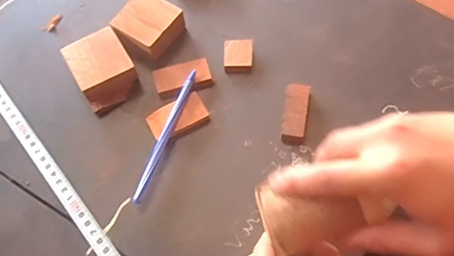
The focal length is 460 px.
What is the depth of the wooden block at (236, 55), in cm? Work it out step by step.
Edges: (238, 39), (238, 72)
Physical span ≈ 3.3 cm
Span in the image = 72 - 39 = 33 px
Distance from the camera = focal length * physical span / span in the image = 460 * 3.3 / 33 = 46.0 cm
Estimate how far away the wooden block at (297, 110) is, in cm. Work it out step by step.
Edges: (299, 84), (292, 144)
Physical span ≈ 5.6 cm
Span in the image = sqrt((299 - 292)^2 + (144 - 84)^2) = 60 px
Distance from the camera = focal length * physical span / span in the image = 460 * 5.6 / 60 = 42.9 cm
